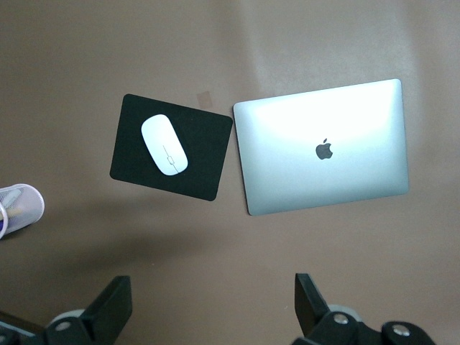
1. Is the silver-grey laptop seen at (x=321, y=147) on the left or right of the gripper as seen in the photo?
right
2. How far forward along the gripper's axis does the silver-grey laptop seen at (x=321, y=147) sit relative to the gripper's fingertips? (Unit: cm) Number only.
35.3
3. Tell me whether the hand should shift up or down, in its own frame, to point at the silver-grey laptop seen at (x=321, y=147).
up
